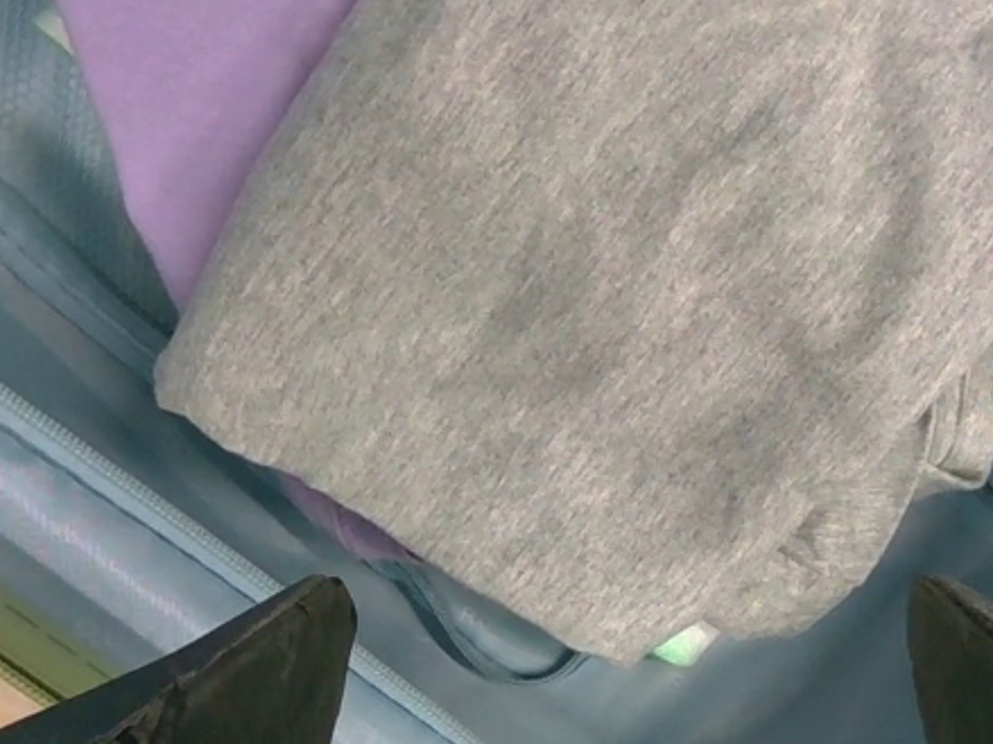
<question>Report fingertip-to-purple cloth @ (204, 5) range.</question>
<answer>Estimated at 17.9 centimeters.</answer>
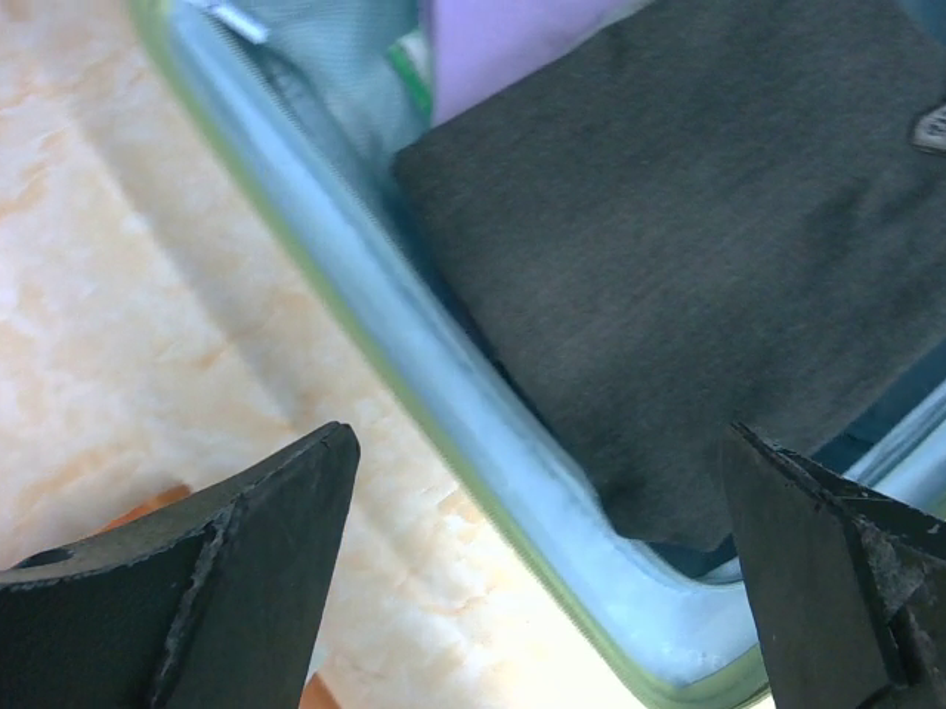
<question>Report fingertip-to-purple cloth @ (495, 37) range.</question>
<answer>Estimated at 24.2 centimeters.</answer>
